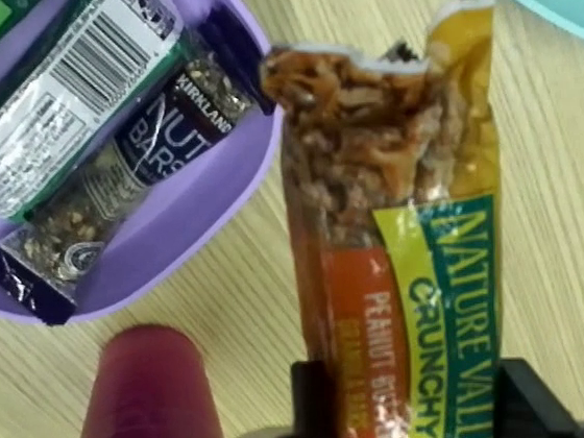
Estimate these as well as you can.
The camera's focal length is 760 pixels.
Q: 0.7 inches of clearance, enough for the barcode at column 101, row 66? Answer yes or no.
A: No
Q: Camera distance of the cup? Roughly is fine. Say it as you would aloud.
A: Fourteen inches
Q: Tell me the distance between the barcode at column 101, row 66 and the cup at column 152, row 417. Roughly is fine. Say it as you would aloud.
A: Six inches
Q: Please report the distance between the lens and the barcode at column 101, row 66. Roughly is fine. Say it as you would aloud.
A: Twelve inches
